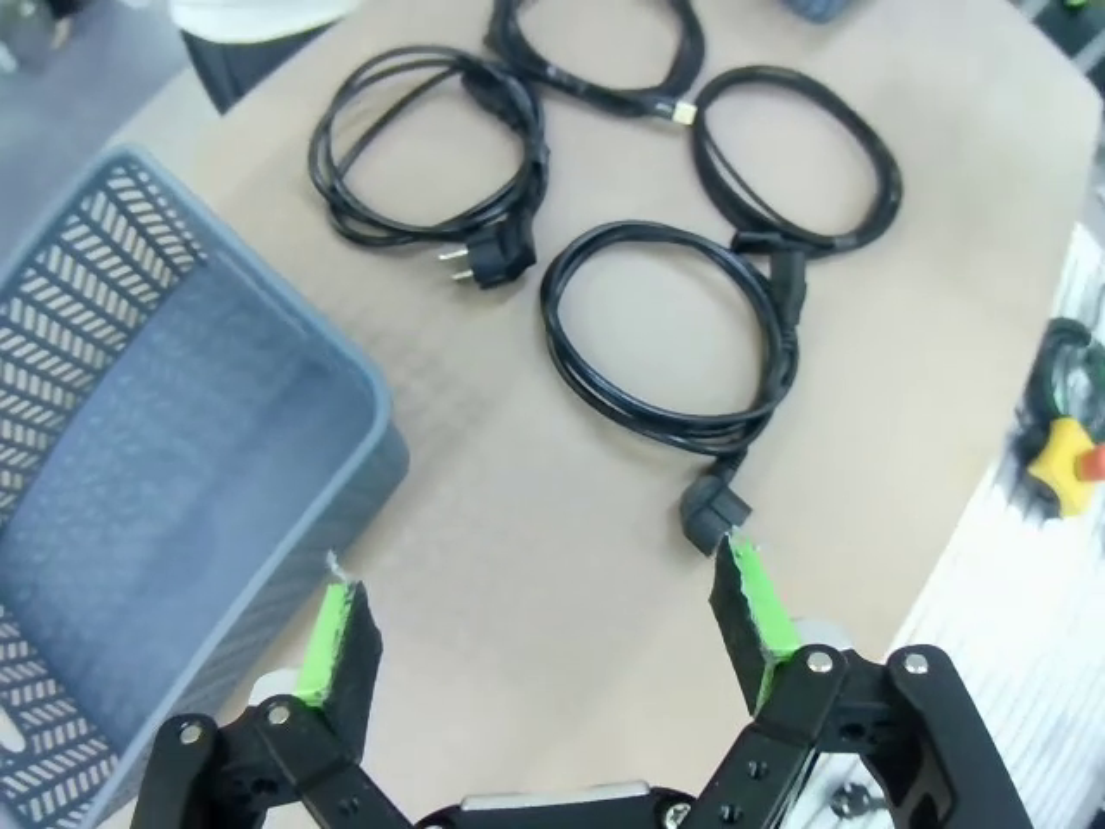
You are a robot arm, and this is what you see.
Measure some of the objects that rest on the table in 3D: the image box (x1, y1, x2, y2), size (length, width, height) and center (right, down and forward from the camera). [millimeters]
1. coiled black cable: [307, 45, 549, 287]; [213, 155, 36]; [-79, -175, 373] mm
2. coiled black cable: [540, 221, 798, 471]; [159, 131, 17]; [70, -50, 367] mm
3. coiled black cable: [692, 66, 903, 257]; [165, 149, 17]; [178, -181, 401] mm

